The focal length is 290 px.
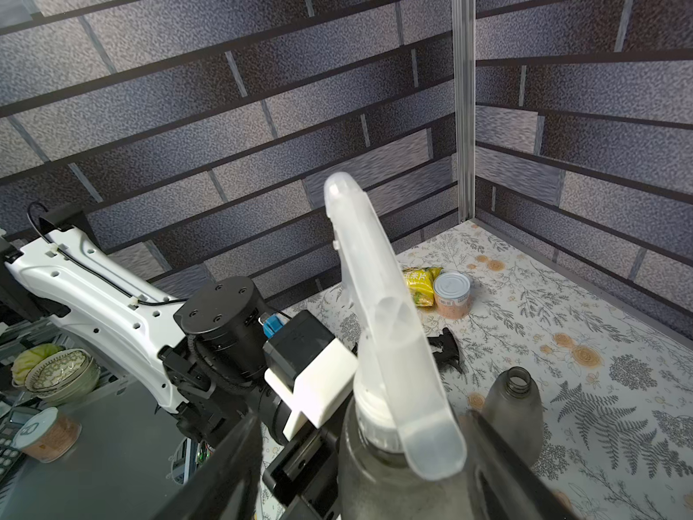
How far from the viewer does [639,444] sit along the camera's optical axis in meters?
0.373

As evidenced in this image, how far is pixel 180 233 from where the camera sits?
65.3cm

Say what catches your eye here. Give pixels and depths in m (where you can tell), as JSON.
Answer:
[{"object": "white nozzle", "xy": [382, 292]}, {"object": "black nozzle", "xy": [445, 351], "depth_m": 0.536}]

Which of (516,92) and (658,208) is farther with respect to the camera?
(516,92)

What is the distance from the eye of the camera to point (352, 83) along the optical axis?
0.637 metres

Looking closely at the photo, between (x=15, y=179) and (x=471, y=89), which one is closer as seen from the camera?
(x=15, y=179)

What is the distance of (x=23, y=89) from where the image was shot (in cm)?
47.7

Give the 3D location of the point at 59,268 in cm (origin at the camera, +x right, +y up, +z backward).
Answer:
(-28.8, -0.8, -30.5)

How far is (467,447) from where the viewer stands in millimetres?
76

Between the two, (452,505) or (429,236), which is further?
(429,236)

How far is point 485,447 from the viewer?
0.072 metres

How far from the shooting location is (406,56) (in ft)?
2.142

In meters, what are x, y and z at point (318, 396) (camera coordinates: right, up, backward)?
(-0.013, -0.062, -0.142)

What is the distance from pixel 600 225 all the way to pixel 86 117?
954 millimetres

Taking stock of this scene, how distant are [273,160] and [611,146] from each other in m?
0.640

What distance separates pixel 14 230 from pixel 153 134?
296 millimetres

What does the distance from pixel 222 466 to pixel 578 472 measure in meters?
0.501

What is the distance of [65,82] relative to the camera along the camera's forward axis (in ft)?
1.603
